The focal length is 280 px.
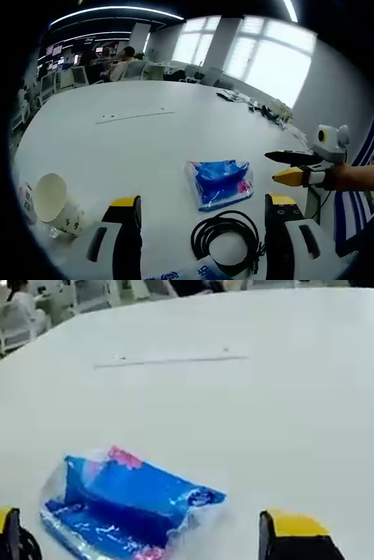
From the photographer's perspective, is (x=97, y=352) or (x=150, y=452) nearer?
(x=150, y=452)

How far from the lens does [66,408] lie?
1.299 feet

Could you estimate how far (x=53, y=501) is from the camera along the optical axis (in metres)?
0.222

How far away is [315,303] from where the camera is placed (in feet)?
2.240

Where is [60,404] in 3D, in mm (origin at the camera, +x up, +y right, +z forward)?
(22, -200, 409)

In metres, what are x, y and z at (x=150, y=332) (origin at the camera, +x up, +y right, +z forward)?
(0.218, -0.088, 0.663)

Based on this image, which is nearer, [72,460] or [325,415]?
[72,460]

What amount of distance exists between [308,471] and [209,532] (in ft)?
0.342

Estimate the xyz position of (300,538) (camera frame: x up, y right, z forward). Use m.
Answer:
(-0.040, 0.040, 0.083)

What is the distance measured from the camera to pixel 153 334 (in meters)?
0.638

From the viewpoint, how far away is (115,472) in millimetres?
239

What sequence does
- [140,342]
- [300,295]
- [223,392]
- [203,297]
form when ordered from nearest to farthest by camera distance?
[223,392]
[140,342]
[300,295]
[203,297]

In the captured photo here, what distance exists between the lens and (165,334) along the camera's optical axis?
62.2 cm

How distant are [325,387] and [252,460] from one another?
164mm

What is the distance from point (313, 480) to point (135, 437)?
0.645ft

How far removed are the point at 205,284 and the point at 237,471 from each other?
2.058 metres

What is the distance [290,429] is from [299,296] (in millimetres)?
665

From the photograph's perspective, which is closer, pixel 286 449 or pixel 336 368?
pixel 286 449

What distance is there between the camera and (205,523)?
20.8 cm

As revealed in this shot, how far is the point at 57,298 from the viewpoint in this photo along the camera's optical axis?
9.831 feet

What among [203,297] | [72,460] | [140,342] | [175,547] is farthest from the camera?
[203,297]

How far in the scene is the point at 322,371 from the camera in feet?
1.215

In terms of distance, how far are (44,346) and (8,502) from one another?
67.0 cm
